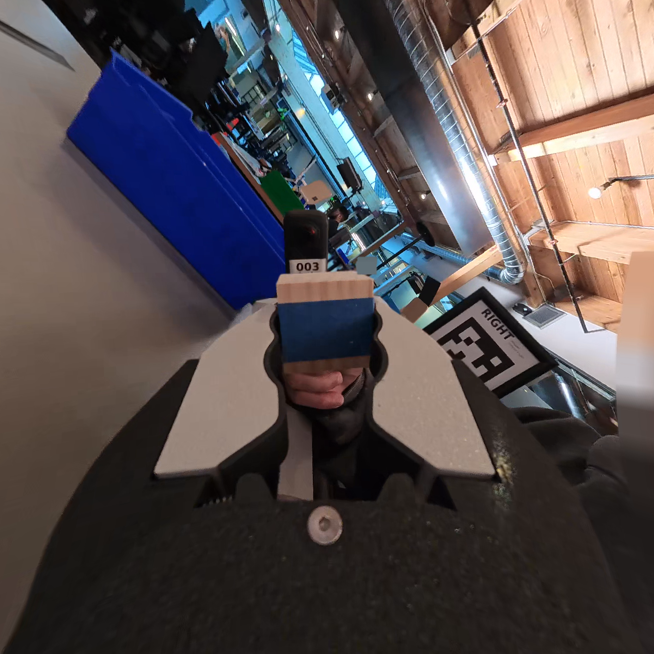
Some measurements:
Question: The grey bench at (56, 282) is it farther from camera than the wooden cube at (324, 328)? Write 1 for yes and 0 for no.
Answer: 1

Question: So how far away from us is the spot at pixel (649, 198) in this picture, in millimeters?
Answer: The camera is 2645 mm from the spot at pixel (649, 198).

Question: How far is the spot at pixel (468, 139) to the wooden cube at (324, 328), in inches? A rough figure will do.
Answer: 167 in

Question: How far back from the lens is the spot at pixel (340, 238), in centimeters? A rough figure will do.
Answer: The depth is 377 cm.

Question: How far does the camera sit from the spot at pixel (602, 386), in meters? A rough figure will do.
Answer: 3.19 m.

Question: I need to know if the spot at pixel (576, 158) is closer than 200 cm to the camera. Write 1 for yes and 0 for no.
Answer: 0

